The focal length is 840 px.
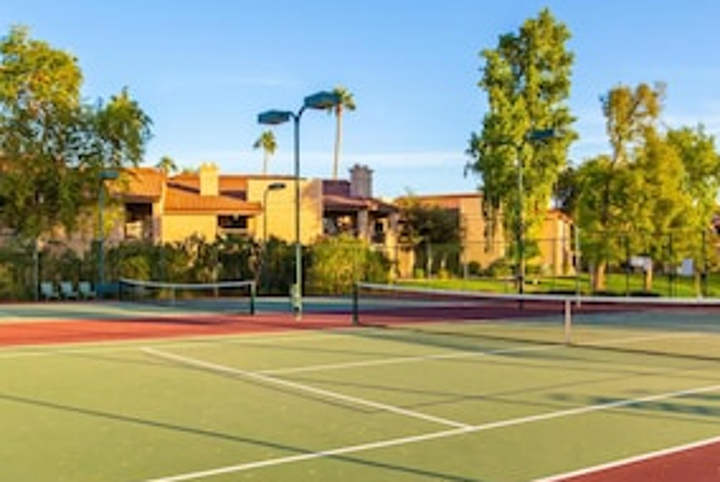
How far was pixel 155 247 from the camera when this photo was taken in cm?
3785

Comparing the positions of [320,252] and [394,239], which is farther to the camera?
[394,239]

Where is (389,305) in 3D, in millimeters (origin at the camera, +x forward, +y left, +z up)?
(32879, -1101, -2565)

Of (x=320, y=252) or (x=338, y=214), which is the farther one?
(x=338, y=214)

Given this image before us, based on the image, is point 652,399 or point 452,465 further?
point 652,399

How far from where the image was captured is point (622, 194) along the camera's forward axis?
41264mm

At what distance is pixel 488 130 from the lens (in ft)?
140

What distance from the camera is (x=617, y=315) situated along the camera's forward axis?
92.4ft

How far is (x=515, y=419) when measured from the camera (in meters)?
9.27

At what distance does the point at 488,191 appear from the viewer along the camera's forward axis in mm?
43974

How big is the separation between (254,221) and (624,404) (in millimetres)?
46027

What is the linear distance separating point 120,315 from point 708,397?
19.4m

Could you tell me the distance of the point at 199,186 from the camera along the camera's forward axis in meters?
58.3

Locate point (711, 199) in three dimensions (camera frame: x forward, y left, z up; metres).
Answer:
(48.97, -19.87, 2.29)

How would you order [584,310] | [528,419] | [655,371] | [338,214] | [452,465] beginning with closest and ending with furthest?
[452,465], [528,419], [655,371], [584,310], [338,214]

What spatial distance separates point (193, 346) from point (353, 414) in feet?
28.2

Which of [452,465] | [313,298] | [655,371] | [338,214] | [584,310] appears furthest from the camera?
[338,214]

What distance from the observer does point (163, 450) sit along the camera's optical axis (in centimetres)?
766

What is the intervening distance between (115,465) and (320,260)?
33194 mm

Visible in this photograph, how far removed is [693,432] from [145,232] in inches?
1735

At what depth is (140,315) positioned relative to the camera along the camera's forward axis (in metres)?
26.3

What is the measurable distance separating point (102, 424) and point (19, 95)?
29.9 m

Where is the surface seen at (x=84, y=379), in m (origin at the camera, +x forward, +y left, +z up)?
(12.40, 4.14, -2.09)
